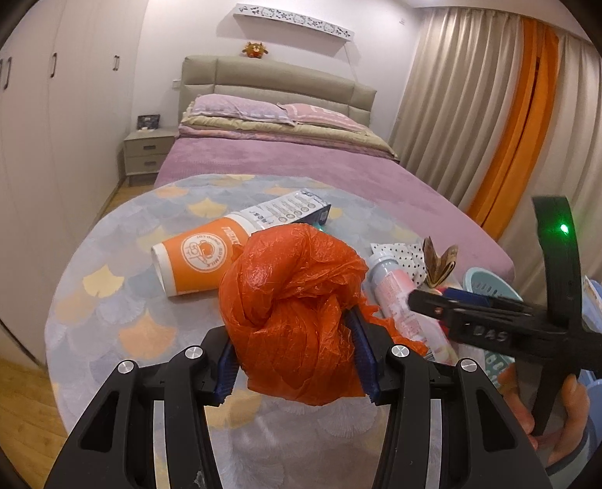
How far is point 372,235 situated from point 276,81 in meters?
2.008

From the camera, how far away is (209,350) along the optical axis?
79 mm

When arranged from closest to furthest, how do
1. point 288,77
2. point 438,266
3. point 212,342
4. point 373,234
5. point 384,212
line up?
point 212,342, point 438,266, point 373,234, point 384,212, point 288,77

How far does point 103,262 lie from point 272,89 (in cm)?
211.2

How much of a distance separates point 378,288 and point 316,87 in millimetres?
2241

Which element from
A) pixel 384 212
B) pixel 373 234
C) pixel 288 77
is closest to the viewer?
pixel 373 234

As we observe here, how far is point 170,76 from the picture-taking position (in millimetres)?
1532

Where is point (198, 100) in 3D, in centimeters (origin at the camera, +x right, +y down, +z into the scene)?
(-73.8, -104.3, 138.1)

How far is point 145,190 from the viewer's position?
167.2cm

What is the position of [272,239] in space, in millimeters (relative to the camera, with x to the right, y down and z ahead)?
(-12, -2, 102)

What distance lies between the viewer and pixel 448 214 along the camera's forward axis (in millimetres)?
1177

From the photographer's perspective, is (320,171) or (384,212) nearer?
(384,212)

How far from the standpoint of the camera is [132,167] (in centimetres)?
160.2

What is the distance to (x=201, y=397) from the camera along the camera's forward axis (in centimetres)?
6.0

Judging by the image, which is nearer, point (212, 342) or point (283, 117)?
point (212, 342)

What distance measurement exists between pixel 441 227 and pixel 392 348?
1111mm

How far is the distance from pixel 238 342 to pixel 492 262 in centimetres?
122.6

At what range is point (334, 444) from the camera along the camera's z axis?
141 mm

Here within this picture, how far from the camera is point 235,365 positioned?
3.39 inches

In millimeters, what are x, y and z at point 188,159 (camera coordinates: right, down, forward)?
(-540, -410, 1005)

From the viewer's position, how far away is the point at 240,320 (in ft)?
0.284

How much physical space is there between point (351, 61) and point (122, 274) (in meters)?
2.723

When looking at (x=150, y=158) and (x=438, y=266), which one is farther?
(x=150, y=158)
